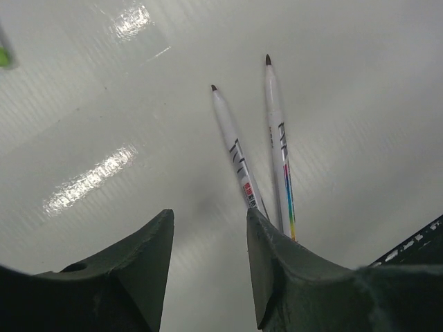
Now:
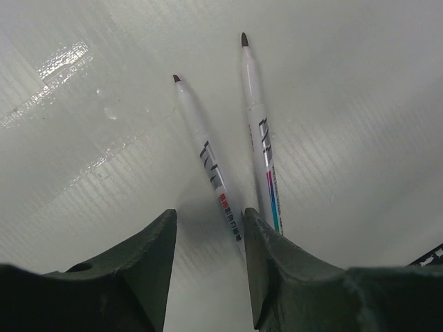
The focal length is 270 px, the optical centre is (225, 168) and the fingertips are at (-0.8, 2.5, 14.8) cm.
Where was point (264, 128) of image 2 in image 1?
[282, 130]
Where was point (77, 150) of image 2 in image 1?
[126, 144]
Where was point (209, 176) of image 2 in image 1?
[237, 168]
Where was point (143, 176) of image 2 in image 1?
[180, 166]
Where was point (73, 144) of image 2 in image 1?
[123, 139]
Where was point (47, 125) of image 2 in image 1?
[103, 122]
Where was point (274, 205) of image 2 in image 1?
[288, 193]
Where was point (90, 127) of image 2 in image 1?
[139, 125]
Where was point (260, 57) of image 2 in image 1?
[279, 73]
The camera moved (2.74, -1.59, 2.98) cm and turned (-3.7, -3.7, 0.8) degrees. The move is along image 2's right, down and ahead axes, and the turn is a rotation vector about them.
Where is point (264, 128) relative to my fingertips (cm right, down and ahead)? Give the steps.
Match in image 1: (282, 130)
Lens distortion: small
With the camera's turn undone = (282, 130) rotated by (3.7, 3.7, -0.8) degrees = (301, 110)
Parallax in x = 301 - 264 = 37 px
Pixels from centre = 301 - 225 = 76 px
Depth = (focal length · move right - pixels from centre · move ahead) / parallax = (270 · 2.74 - 76 · 2.98) / 37 = (739.8 - 226.48) / 37 = 513.32 / 37 = 13.9 cm
Right of the camera = (x - centre x) · depth / focal length = (264 - 225) · 13.9 / 270 = 2.0 cm
Down from the camera = (y - centre y) · depth / focal length = (128 - 168) · 13.9 / 270 = -2.1 cm
Offset = (right, down, depth) - fingertips = (2.0, -2.1, 13.9) - (-0.8, 2.5, 14.8) = (2.8, -4.6, -0.9) cm
Would the fingertips close on that exact spot? no
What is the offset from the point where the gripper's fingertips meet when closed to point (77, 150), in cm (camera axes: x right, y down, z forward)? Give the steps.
Match in image 1: (126, 144)
Lens distortion: small
With the camera's turn undone = (126, 144) rotated by (3.7, 3.7, -0.8) degrees = (144, 128)
Parallax in x = 144 - 77 = 67 px
Pixels from centre = 144 - 225 = -81 px
Depth = (focal length · move right - pixels from centre · move ahead) / parallax = (270 · 2.74 - (-81) · 2.98) / 67 = (739.8 - (-241.38)) / 67 = 981.18 / 67 = 14.6 cm
Right of the camera = (x - centre x) · depth / focal length = (77 - 225) · 14.6 / 270 = -8.0 cm
Down from the camera = (y - centre y) · depth / focal length = (150 - 168) · 14.6 / 270 = -1.0 cm
Offset = (right, down, depth) - fingertips = (-8.0, -1.0, 14.6) - (-0.8, 2.5, 14.8) = (-7.2, -3.5, -0.2) cm
Would the fingertips close on that exact spot? no
